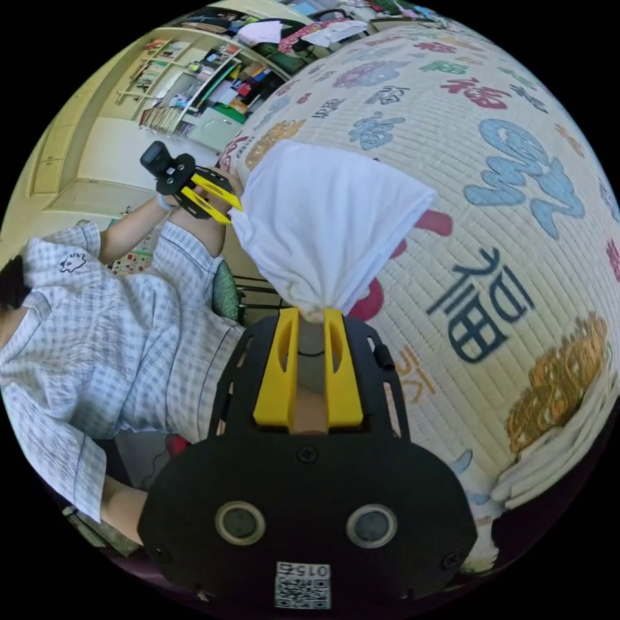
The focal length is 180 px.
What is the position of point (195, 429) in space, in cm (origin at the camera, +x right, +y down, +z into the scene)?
(-17.6, 16.9, 20.5)

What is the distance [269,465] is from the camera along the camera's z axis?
41 millimetres

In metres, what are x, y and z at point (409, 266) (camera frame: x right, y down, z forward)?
(0.092, -0.048, 0.154)

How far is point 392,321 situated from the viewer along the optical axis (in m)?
0.164

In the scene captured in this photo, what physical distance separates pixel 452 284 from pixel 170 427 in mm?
426

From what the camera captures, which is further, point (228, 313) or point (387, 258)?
point (228, 313)

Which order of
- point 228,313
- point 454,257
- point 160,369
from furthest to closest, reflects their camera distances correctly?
point 228,313 > point 160,369 > point 454,257

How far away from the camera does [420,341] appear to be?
0.480 feet

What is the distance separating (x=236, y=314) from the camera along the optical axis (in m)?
0.374

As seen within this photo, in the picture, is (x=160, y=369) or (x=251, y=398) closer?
(x=251, y=398)

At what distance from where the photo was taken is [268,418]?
59 mm

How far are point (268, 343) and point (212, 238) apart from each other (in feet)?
1.339

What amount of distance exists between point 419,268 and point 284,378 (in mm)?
152

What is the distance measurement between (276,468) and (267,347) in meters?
0.057

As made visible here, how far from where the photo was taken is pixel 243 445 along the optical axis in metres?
0.045

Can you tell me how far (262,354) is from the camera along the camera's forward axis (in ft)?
0.275

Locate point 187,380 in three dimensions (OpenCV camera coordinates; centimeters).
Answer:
(-19.8, 10.0, 23.6)

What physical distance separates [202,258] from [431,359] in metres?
0.450

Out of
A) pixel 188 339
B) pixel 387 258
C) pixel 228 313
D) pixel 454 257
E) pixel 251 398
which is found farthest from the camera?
pixel 228 313

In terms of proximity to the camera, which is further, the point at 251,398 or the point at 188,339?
the point at 188,339

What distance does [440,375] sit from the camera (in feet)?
0.436

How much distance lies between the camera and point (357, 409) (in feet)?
0.203

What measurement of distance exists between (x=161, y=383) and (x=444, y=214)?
0.429m
